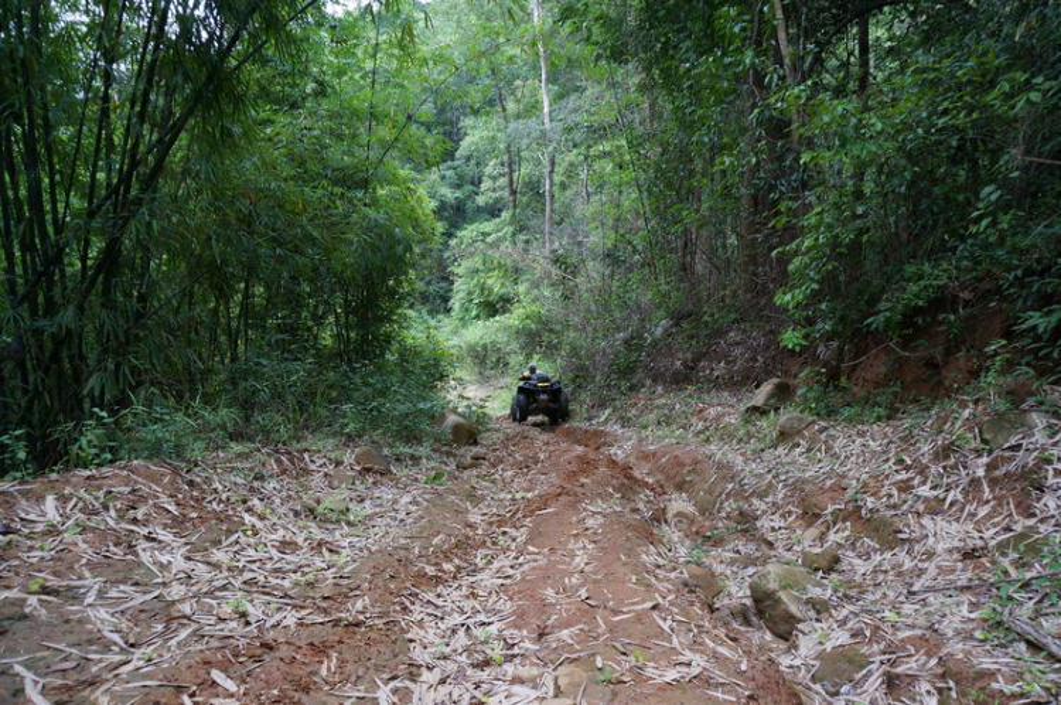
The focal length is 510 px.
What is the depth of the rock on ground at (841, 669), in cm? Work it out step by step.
Opposite edges: (857, 647), (820, 685)
Real size ≈ 22.9 cm
Apparent size = √((857 − 820)² + (685 − 647)²) = 53 px
Distance = focal length × real size / apparent size = 510 × 22.9 / 53 = 220.4 cm
